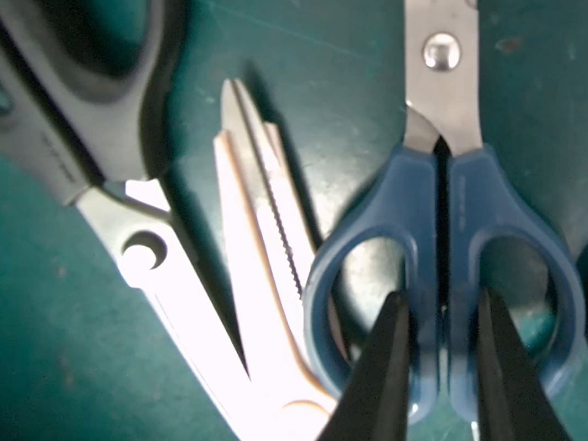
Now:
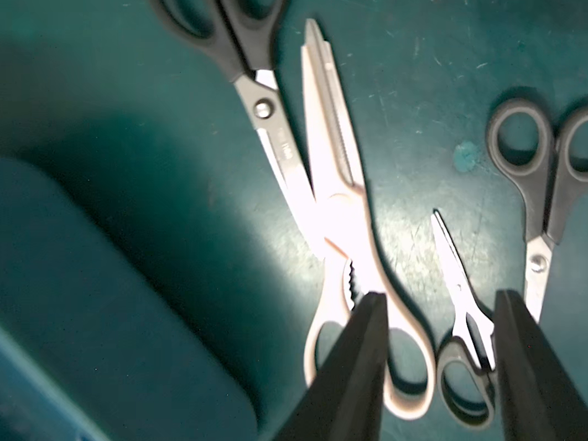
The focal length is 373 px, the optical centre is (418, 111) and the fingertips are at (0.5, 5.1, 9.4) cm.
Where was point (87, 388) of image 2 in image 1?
out of view
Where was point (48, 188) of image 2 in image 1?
out of view
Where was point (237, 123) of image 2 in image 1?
[96, 263]
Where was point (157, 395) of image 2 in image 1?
out of view
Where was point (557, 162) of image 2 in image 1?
out of view
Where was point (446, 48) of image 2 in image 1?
[522, 146]
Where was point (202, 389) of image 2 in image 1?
out of view
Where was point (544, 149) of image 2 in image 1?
out of view
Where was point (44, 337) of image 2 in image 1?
out of view
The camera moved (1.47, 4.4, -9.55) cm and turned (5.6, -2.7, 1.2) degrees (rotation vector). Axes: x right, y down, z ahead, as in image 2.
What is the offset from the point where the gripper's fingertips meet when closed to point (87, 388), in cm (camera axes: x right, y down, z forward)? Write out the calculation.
Match in image 1: out of view, so can't triangulate
Estimated depth ~ 15.7 cm
Right of the camera ~ -14.1 cm
Down from the camera ~ 10.9 cm
From the fingertips = (right, down, depth) - fingertips = (-14.1, 10.9, 15.7) - (0.5, 5.1, 9.4) = (-14.6, 5.8, 6.3) cm
Between the fingers? no
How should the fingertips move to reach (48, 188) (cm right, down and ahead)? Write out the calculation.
Match in image 1: out of view, so can't triangulate
Estimated depth ~ 19.4 cm
Right of the camera ~ -19.4 cm
Down from the camera ~ 3.8 cm
From the fingertips = (right, down, depth) - fingertips = (-19.4, 3.8, 19.4) - (0.5, 5.1, 9.4) = (-19.9, -1.3, 10.0) cm
Between the fingers? no
